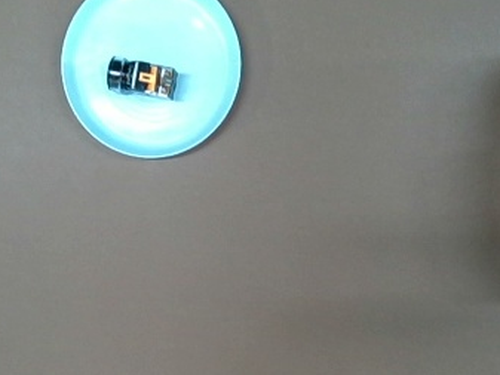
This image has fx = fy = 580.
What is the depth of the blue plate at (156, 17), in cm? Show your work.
Real size ≈ 18.6 cm
Edge pixels: (70, 23), (232, 104)
Size in pixels = sqrt((232 - 70)^2 + (104 - 23)^2) = 181 px
Depth = focal length * real size / size in pixels = 580 * 18.6 / 181 = 59.6 cm
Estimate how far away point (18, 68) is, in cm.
61.3
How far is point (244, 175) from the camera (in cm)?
61.4
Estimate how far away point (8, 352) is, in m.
0.662
